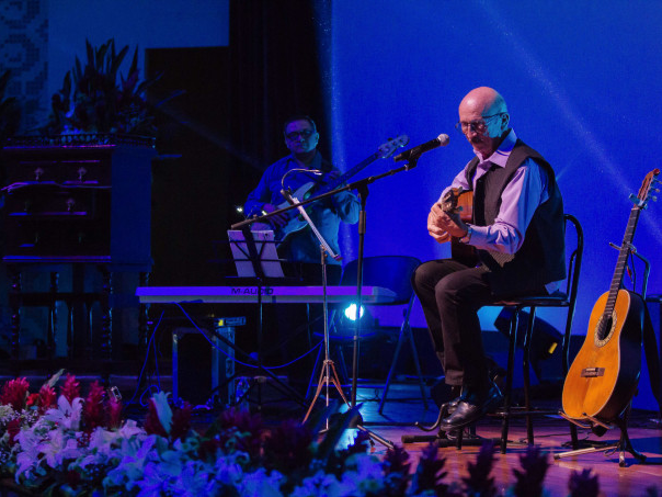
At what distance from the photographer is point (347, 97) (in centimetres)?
1307

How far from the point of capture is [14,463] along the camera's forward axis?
4096 millimetres

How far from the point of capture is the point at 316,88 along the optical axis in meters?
13.0

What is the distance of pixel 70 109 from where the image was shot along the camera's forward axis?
11.8 meters

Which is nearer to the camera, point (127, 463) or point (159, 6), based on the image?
point (127, 463)

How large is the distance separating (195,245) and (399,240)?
1.96 m

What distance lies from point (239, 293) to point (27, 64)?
7291mm

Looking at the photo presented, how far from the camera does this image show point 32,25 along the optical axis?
14663mm

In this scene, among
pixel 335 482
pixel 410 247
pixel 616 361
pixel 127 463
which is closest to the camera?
pixel 335 482

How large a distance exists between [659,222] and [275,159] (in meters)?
3.67

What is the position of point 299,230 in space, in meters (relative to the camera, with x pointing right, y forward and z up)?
(-0.19, 9.78, 0.10)

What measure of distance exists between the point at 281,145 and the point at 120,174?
9.67 feet

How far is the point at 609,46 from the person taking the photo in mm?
10862

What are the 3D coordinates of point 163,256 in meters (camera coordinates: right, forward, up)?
(-1.40, 13.75, -0.06)

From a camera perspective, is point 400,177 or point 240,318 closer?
point 240,318

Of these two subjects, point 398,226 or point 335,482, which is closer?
point 335,482

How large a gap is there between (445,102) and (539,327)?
308 centimetres

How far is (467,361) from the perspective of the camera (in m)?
6.67

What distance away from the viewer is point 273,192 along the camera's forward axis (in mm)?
10181

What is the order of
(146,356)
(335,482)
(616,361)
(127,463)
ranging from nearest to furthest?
(335,482) < (127,463) < (616,361) < (146,356)

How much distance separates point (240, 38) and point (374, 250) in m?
2.06

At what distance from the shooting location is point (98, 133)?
10.3 metres

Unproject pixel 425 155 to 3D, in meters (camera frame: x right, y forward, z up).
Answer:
(0.72, 12.51, 0.71)
